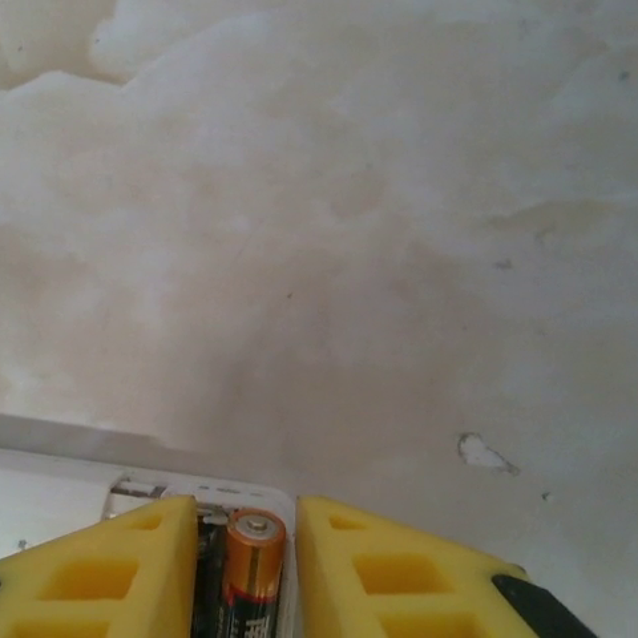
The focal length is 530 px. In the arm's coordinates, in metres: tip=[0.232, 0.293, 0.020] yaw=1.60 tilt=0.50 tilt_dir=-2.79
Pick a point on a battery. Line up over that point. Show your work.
Battery: pixel (253, 569)
Going straight down, the gripper lands at: (247, 522)
Error right in the picture ≈ 0.002 m
Error up in the picture ≈ -0.005 m
Picture right, in the arm's axes = (cos(yaw), sin(yaw)) = (cos(1.60), sin(1.60)) = (-0.029, 1.000)
Picture up, in the arm's axes = (-sin(yaw), cos(yaw)) = (-1.000, -0.029)
Move = error right * picture right + error up * picture up = 0.002 * (-0.029, 1.000) + (-0.005) * (-1.000, -0.029) = (0.005, 0.002) m
Goal = tip + move = (0.232, 0.293) + (0.005, 0.002) = (0.237, 0.295) m
Length of the move = sqrt(0.005^2 + 0.002^2) = 0.005 m
Already lined up (within 0.02 m)? 0.005 < 0.02, so yes
